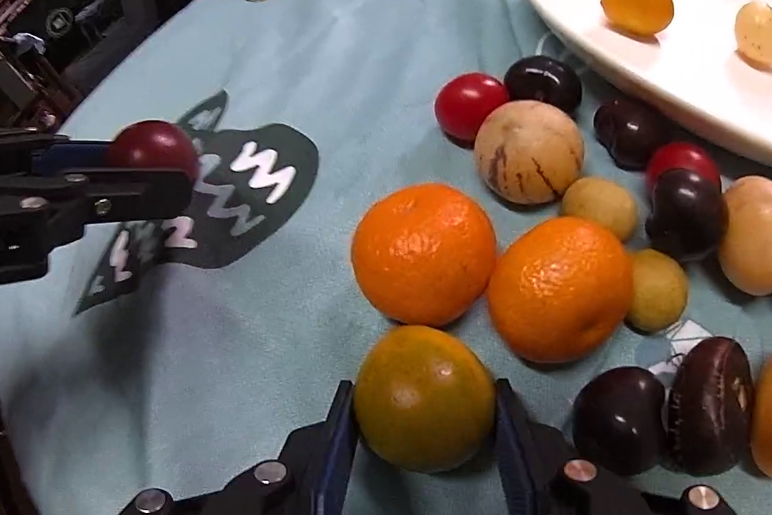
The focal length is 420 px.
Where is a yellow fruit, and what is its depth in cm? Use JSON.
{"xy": [423, 396], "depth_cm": 10.1}
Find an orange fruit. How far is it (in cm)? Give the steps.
Location: (423, 254)
Opposite edges: (375, 306), (472, 200)
Apparent size = √((472 - 375)² + (306 - 200)²) = 144 px
True size ≈ 4.3 cm
Depth = focal length × true size / apparent size = 420 × 4.3 / 144 = 12.5 cm
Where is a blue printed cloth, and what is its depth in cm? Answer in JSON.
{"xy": [168, 353], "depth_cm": 15.4}
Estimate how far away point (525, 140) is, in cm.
13.7
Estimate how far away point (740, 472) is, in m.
0.10
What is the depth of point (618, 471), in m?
0.10
